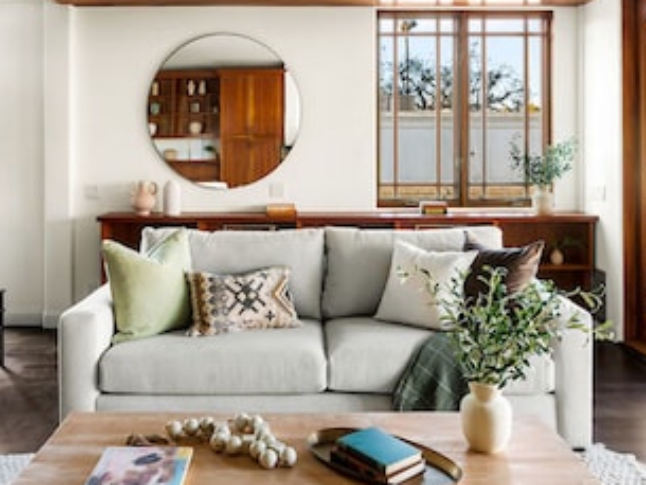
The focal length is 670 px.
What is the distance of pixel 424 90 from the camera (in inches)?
200

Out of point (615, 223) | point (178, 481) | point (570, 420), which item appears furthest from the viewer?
point (615, 223)

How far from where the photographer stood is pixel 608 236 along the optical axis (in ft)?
15.2

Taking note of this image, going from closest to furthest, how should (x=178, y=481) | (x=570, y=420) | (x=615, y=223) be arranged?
(x=178, y=481) → (x=570, y=420) → (x=615, y=223)

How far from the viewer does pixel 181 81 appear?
4.86 m

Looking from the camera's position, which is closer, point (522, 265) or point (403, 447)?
point (403, 447)

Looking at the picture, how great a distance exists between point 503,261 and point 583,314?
0.48 meters

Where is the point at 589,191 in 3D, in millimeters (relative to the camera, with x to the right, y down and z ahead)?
(1943, -383, 4926)

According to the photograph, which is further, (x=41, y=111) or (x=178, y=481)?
(x=41, y=111)

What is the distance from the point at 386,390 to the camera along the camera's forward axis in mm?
2852

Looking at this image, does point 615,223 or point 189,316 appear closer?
point 189,316

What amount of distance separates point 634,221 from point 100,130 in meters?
3.80

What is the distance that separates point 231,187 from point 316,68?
1092 mm

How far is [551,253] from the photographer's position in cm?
486

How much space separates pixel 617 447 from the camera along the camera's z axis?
9.77ft

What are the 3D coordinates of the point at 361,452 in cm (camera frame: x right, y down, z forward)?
(9, 53, 174)

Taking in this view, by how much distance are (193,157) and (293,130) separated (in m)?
0.77

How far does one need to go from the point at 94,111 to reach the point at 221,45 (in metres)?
1.08

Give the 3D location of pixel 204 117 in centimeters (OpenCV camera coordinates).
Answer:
(-90, -95, 492)

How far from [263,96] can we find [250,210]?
0.86 metres

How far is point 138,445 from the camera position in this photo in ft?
6.17

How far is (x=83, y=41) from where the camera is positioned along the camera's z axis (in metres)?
4.85

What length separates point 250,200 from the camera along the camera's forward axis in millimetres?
4982
